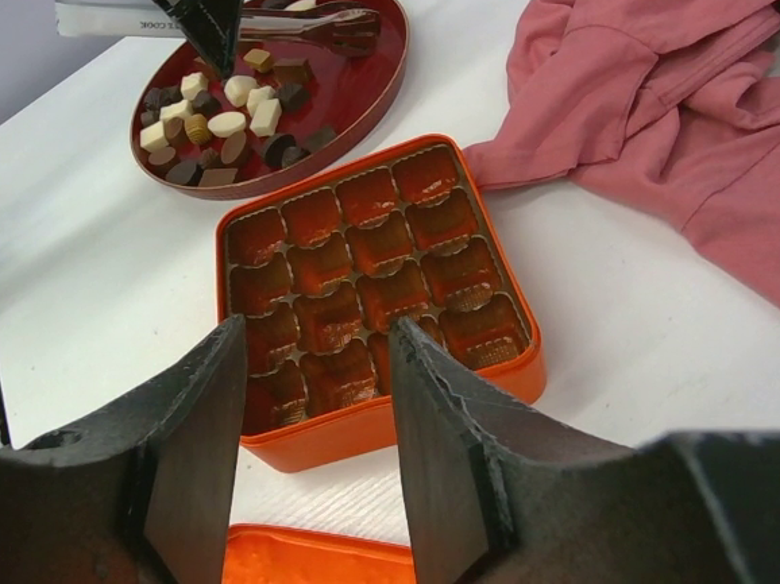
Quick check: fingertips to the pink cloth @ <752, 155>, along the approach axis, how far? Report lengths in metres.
Around 0.199 m.
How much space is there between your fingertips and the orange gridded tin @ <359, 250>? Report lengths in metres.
Around 0.252 m.
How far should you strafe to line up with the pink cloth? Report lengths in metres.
Right by 0.271 m.
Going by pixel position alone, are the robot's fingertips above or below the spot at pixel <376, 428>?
Above.
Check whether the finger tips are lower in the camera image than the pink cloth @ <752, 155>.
Yes.
